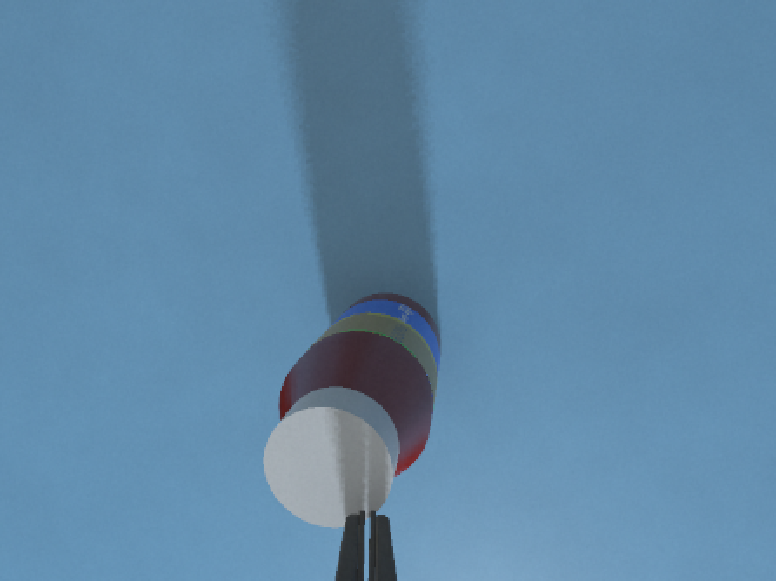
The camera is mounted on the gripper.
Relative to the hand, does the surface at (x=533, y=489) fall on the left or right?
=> right
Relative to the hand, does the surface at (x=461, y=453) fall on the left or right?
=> right
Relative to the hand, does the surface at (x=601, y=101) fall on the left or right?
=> right
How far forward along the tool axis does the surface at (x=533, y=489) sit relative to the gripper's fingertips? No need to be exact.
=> about 0.09m
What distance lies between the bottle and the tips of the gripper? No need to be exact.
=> about 0.03m
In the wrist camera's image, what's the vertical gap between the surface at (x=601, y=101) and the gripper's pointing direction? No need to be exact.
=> up: 0.08m
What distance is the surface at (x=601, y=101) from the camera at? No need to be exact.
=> about 0.19m
